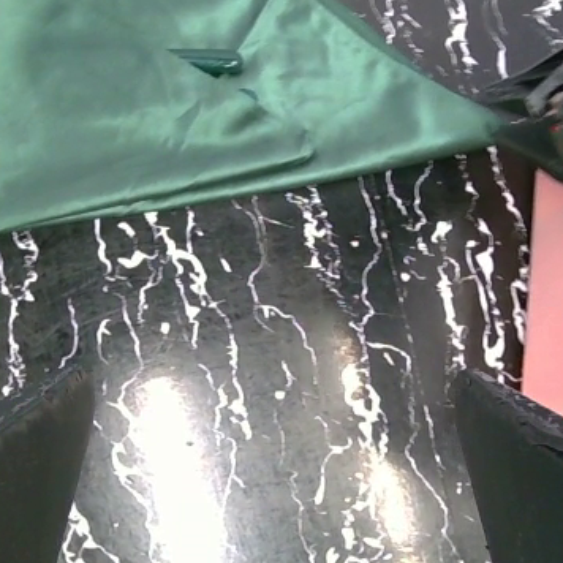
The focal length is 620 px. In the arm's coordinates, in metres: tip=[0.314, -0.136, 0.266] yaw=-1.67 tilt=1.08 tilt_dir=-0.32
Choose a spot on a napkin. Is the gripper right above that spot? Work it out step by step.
Napkin: pixel (125, 73)
Going straight down, the gripper lands at: (120, 393)
Error right in the picture ≈ -0.011 m
Error up in the picture ≈ 0.208 m
Picture right, in the arm's axes = (cos(yaw), sin(yaw)) = (cos(-1.67), sin(-1.67)) = (-0.099, -0.995)
Picture up, in the arm's axes = (-sin(yaw), cos(yaw)) = (0.995, -0.099)
Move = error right × picture right + error up × picture up = -0.011 × (-0.099, -0.995) + 0.208 × (0.995, -0.099) = (0.208, -0.010) m
Target = tip + move = (0.314, -0.136) + (0.208, -0.010) = (0.522, -0.146) m
Distance to move = √(0.208² + (-0.010)²) = 0.208 m
Lined up (within 0.02 m)? 0.208 ≥ 0.02, so no
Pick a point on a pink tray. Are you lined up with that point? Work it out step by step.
Pink tray: pixel (562, 326)
Going straight down, the gripper lands at: (120, 393)
Error right in the picture ≈ 0.315 m
Error up in the picture ≈ 0.056 m
Picture right, in the arm's axes = (cos(yaw), sin(yaw)) = (cos(-1.67), sin(-1.67)) = (-0.099, -0.995)
Picture up, in the arm's axes = (-sin(yaw), cos(yaw)) = (0.995, -0.099)
Move = error right × picture right + error up × picture up = 0.315 × (-0.099, -0.995) + 0.056 × (0.995, -0.099) = (0.025, -0.319) m
Target = tip + move = (0.314, -0.136) + (0.025, -0.319) = (0.339, -0.455) m
Distance to move = √(0.025² + (-0.319)²) = 0.320 m
Lined up (within 0.02 m)? 0.320 ≥ 0.02, so no
